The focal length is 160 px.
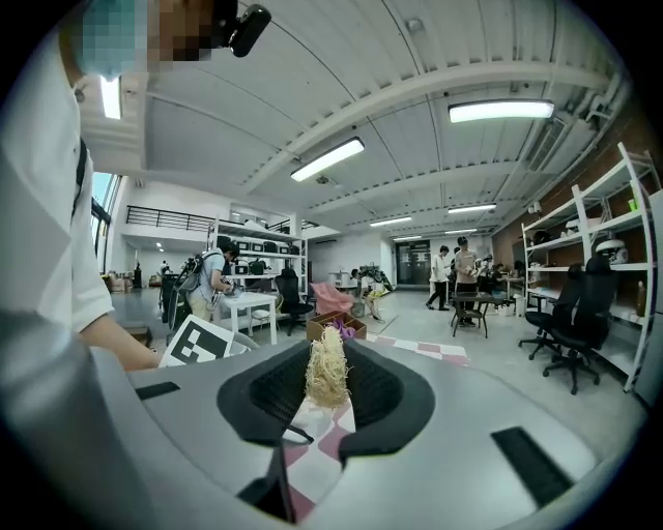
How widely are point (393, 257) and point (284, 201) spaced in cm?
440.4

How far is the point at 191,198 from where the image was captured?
561.3cm

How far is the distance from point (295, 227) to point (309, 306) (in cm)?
213.0

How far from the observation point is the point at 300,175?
215.8 centimetres

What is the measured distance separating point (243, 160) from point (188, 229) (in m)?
6.656

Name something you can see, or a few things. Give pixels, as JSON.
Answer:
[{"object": "wooden box", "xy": [337, 328]}]

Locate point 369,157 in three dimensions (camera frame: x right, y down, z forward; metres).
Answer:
(0.652, -1.721, 2.242)

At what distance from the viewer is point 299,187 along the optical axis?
320.6cm

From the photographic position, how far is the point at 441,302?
3.523 m

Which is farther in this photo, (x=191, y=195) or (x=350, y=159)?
(x=191, y=195)

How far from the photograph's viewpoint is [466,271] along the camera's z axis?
7.454 ft

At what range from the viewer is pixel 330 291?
10.333 ft

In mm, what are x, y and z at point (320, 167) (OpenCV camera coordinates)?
(-123, -1326, 1969)

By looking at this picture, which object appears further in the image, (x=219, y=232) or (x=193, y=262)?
(x=219, y=232)

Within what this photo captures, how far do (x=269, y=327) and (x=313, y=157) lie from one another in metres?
3.042

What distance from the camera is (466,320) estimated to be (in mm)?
2429

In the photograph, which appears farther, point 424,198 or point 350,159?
point 424,198

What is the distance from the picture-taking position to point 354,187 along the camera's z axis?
10.562ft
